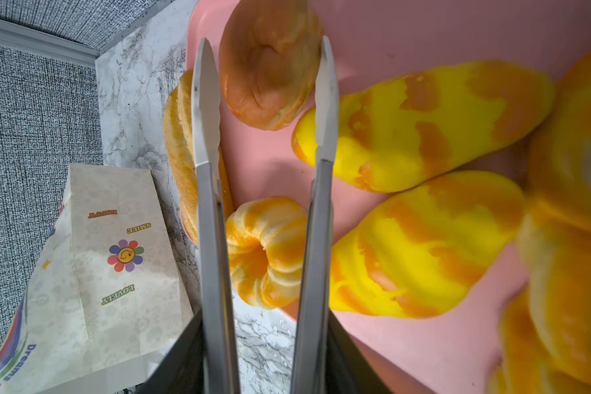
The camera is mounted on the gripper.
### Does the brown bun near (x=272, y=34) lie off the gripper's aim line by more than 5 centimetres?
yes

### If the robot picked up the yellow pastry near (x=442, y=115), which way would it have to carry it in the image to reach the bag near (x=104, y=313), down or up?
down

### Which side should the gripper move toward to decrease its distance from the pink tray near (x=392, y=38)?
right

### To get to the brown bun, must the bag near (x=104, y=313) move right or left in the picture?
right

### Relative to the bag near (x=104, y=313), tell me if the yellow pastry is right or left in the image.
right

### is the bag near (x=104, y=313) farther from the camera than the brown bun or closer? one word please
farther

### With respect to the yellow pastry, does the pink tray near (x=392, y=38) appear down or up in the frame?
up

